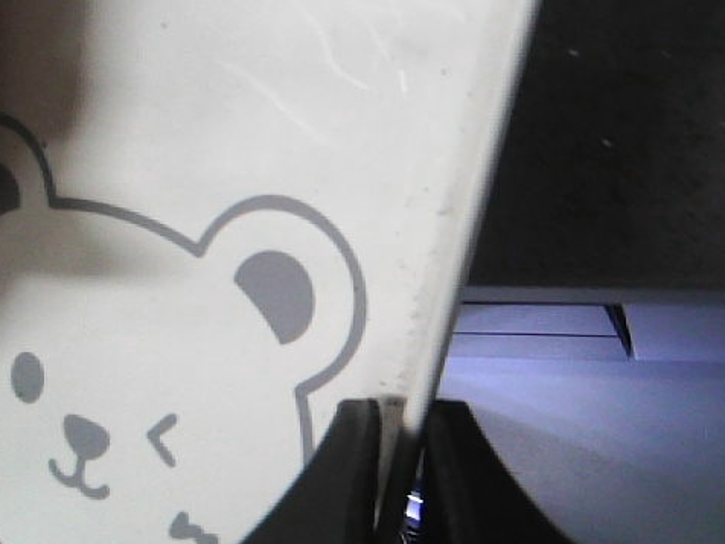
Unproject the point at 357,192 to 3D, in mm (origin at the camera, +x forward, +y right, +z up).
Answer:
(127, -1, 13)

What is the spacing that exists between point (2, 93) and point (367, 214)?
0.268ft

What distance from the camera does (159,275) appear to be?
0.14 metres

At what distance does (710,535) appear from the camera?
38.77 inches

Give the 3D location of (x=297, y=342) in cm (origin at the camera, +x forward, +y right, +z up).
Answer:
(13.2, -1.1, -1.2)

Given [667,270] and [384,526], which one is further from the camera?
[667,270]

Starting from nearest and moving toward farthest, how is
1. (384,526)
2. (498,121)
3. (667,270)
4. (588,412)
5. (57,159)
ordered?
(384,526) < (498,121) < (57,159) < (667,270) < (588,412)

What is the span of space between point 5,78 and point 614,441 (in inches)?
38.32

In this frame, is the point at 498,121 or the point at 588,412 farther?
the point at 588,412

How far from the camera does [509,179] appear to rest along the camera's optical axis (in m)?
0.26

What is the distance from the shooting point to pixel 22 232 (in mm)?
155

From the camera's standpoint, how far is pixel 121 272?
146 millimetres

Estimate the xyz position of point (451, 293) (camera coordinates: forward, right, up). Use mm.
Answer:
(121, 14, -3)

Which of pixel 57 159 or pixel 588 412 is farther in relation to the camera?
pixel 588 412

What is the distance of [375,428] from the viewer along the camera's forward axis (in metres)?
0.10

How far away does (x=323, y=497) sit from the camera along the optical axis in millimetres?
86

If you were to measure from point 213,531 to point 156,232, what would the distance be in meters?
0.06

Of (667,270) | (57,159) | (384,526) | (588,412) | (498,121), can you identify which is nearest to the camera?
(384,526)

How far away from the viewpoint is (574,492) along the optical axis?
1.04m

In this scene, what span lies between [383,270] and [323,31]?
41 millimetres

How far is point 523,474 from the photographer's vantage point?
3.428ft

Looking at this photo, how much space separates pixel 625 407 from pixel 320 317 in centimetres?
92.1
